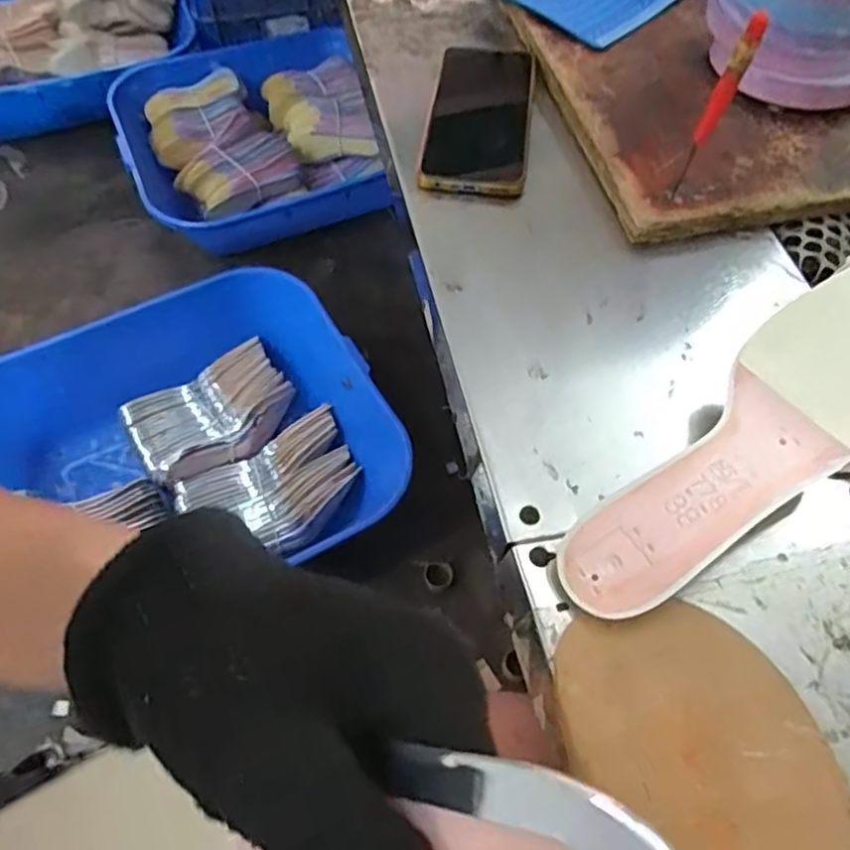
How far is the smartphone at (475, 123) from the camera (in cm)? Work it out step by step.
Edges: (482, 48), (470, 194)
Real size across the line of sight ≈ 10.9 cm
Apparent size = √((482 − 470)² + (194 − 48)²) = 146 px
Focal length ≈ 690 px
Depth = focal length × real size / apparent size = 690 × 10.9 / 146 = 51.5 cm
